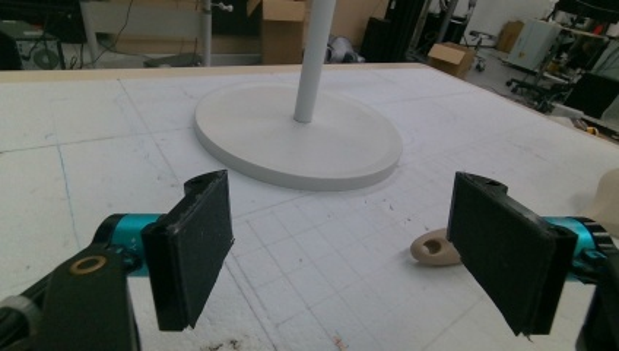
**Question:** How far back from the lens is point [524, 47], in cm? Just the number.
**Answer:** 378.1

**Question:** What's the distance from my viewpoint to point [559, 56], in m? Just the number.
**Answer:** 3.484

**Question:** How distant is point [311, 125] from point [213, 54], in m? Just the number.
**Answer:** 2.375

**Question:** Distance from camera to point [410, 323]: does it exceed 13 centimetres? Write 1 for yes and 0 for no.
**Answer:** 1

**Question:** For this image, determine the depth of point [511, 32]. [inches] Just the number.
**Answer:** 160.6

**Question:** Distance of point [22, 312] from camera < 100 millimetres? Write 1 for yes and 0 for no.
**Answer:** 1

